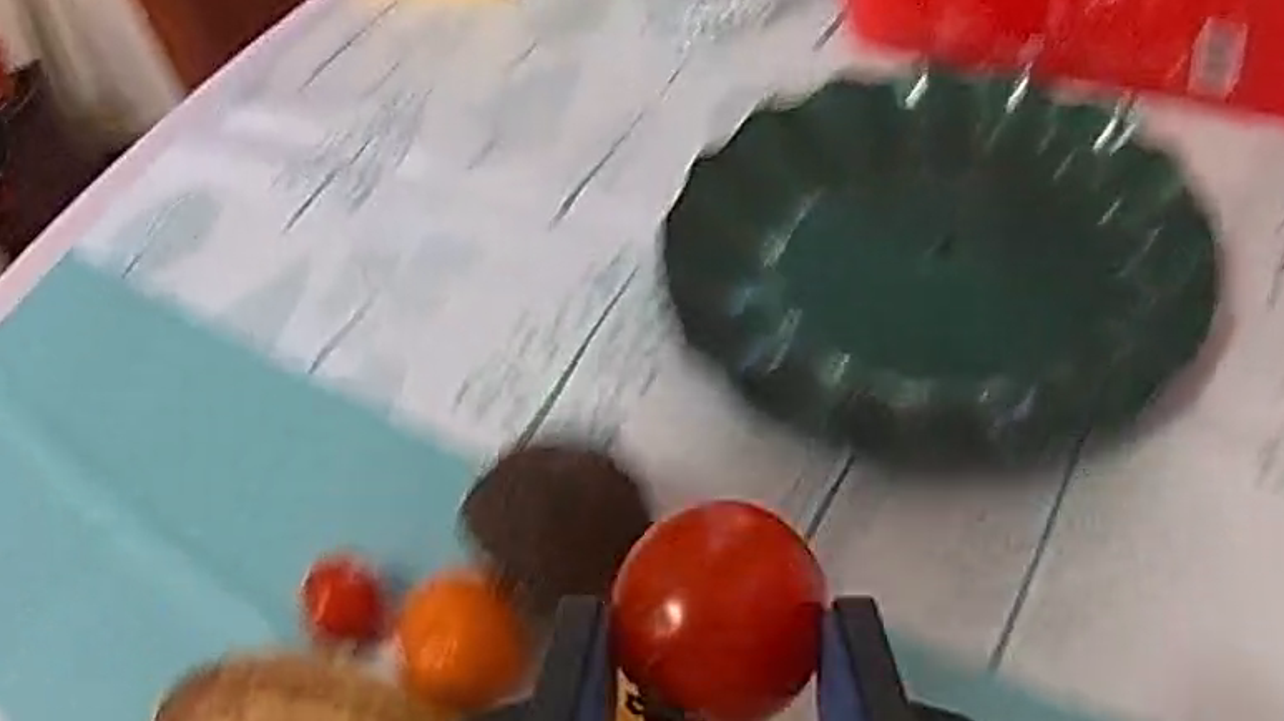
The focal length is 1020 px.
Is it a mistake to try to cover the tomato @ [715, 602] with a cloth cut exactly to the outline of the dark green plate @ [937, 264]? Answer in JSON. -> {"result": "no"}
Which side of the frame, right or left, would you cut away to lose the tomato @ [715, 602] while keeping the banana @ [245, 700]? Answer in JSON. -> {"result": "right"}
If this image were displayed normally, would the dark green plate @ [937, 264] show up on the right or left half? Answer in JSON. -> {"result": "right"}
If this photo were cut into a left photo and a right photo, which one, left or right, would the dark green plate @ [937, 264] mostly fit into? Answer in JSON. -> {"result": "right"}
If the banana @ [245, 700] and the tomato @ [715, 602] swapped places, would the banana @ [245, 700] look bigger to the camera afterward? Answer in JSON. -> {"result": "yes"}
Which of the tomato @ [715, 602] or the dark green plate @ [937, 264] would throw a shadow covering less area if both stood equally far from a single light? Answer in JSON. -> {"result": "the tomato"}
